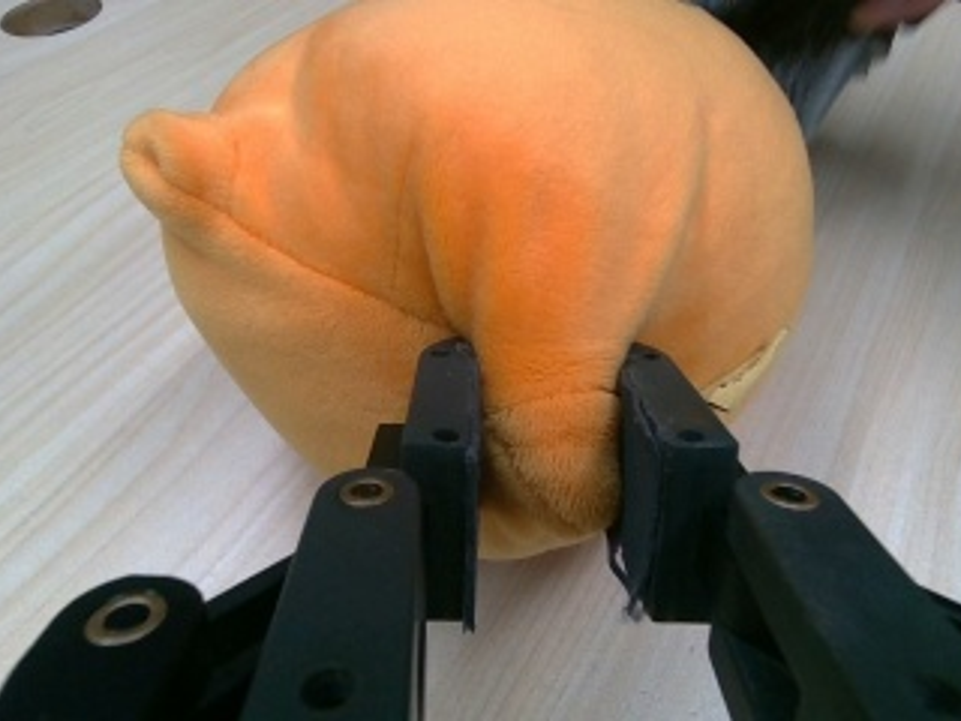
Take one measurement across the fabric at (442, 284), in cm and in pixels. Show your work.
True span ~ 11.0 cm
Edges: (243, 391), (786, 101)
Span in the image = sqrt((786 - 243)**2 + (391 - 101)**2) = 616 px
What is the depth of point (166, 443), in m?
0.178
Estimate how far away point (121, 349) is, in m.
0.198
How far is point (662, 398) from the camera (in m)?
0.084
